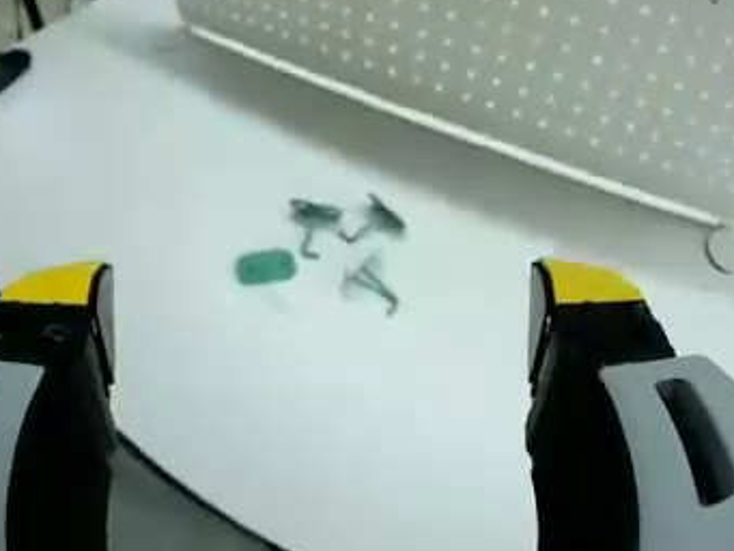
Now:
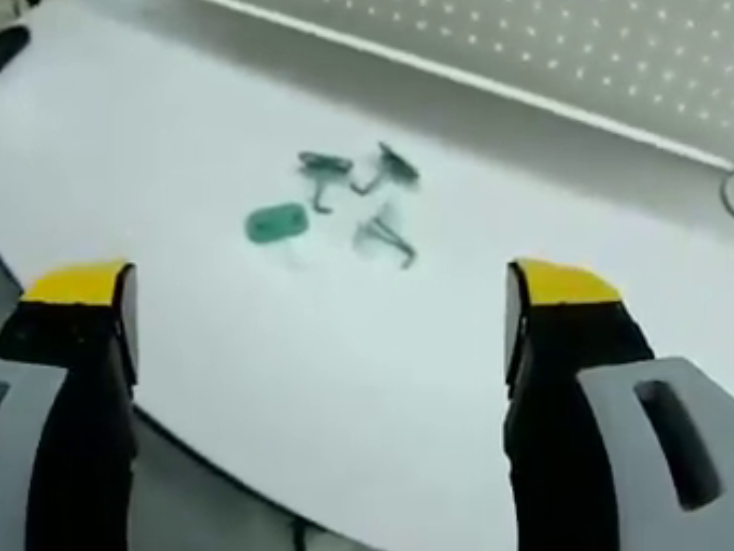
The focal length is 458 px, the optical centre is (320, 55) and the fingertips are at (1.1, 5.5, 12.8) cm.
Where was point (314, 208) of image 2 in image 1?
[302, 254]
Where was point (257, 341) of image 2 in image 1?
[241, 378]
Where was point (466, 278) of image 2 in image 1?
[447, 326]
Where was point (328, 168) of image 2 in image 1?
[317, 216]
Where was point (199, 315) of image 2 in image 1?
[185, 349]
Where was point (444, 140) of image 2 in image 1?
[432, 193]
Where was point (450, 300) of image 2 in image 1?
[432, 347]
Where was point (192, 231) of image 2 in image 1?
[182, 267]
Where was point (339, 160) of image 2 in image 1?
[328, 208]
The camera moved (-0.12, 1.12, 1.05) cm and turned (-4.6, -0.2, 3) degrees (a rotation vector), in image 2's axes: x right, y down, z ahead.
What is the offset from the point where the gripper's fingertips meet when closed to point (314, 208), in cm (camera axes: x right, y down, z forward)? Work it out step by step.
In image 1: (302, 254)
Lens distortion: small
With the camera's turn undone = (302, 254) rotated by (4.6, 0.2, -3) degrees = (313, 212)
Disparity in y = 212 - 208 = 4 px, too small to triangulate
Depth by eye: about 32.7 cm
Right of the camera: about -0.4 cm
Down from the camera: about 11.4 cm
From the fingertips = (right, down, depth) - fingertips = (-0.4, 11.4, 32.7) - (1.1, 5.5, 12.8) = (-1.5, 5.9, 19.9) cm
Between the fingers? no
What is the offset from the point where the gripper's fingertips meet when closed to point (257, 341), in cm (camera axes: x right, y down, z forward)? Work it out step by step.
In image 1: (241, 378)
Lens distortion: too large to triangulate
Depth by eye: about 24.6 cm
Right of the camera: about -4.0 cm
Down from the camera: about 18.1 cm
From the fingertips = (right, down, depth) - fingertips = (-4.0, 18.1, 24.6) - (1.1, 5.5, 12.8) = (-5.1, 12.6, 11.8) cm
Between the fingers? no
